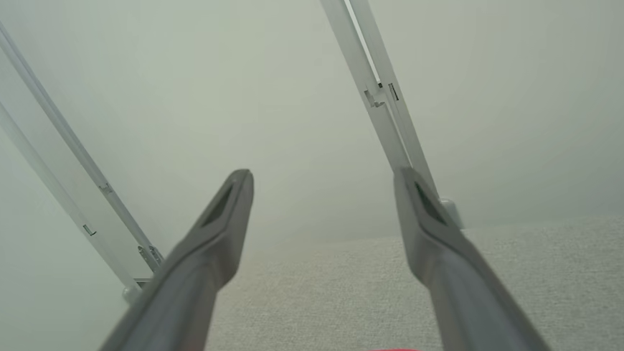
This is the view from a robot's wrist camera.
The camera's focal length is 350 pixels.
Quick one: the point at <282, 278> nearer the lens than the point at <368, 61>? Reply YES or NO.
YES
What's the straight distance from the point at <29, 153> over to the point at <193, 158>, in cm? No need to be exact.
Somewhere around 44 centimeters.
Compute the depth of the point at <555, 47> in camera coordinates. Give it in cm. No need to be exact.
51 centimeters from the camera.
Let me know whether the point at <193, 158> is farther from the camera than 60 centimeters. Reply YES or NO.
YES
Nearer to camera: the point at <487, 164>, or the point at <29, 153>?
The point at <487, 164>, I think.
